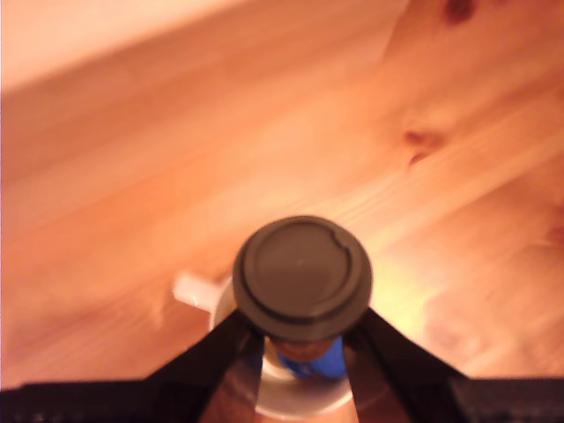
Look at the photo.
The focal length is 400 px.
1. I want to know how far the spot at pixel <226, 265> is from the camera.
The camera is 28 cm from the spot at pixel <226, 265>.
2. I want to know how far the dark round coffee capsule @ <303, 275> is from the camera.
The camera is 9 cm from the dark round coffee capsule @ <303, 275>.
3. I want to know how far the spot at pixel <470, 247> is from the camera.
The camera is 29 cm from the spot at pixel <470, 247>.
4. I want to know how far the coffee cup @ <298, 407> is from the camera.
The camera is 19 cm from the coffee cup @ <298, 407>.
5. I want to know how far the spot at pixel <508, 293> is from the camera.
The camera is 28 cm from the spot at pixel <508, 293>.
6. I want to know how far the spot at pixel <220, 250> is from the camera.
The camera is 28 cm from the spot at pixel <220, 250>.
